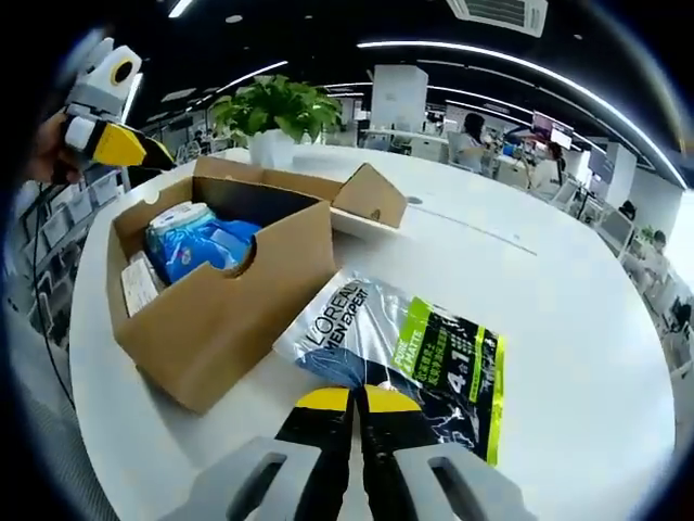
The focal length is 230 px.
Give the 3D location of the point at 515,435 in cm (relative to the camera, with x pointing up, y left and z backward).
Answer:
(-11.0, -11.1, -10.3)

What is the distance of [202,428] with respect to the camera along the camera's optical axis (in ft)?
0.335

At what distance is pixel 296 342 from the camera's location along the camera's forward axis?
0.117 meters

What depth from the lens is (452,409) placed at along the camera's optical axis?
0.111 metres

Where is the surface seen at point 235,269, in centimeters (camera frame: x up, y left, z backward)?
(0.5, 6.4, -10.9)

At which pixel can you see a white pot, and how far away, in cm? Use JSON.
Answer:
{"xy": [271, 150], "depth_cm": 54.9}

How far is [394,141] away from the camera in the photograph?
9.785 feet

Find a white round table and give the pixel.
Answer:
[564, 282]

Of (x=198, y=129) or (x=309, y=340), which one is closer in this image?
(x=309, y=340)

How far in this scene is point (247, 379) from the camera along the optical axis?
13.8 centimetres

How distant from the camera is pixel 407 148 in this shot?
2920 mm

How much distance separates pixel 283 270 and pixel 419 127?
18.997 feet

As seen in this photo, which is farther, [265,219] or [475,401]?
[265,219]

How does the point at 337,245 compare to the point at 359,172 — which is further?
the point at 337,245

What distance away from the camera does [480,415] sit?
0.111 meters

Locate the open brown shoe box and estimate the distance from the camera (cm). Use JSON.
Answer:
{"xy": [217, 316], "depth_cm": 10.3}

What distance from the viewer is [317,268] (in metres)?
0.167

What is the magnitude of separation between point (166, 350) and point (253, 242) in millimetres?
74

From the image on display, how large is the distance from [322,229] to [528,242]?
37.9 centimetres

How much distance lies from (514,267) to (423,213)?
178 millimetres

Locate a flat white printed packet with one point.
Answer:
(137, 284)
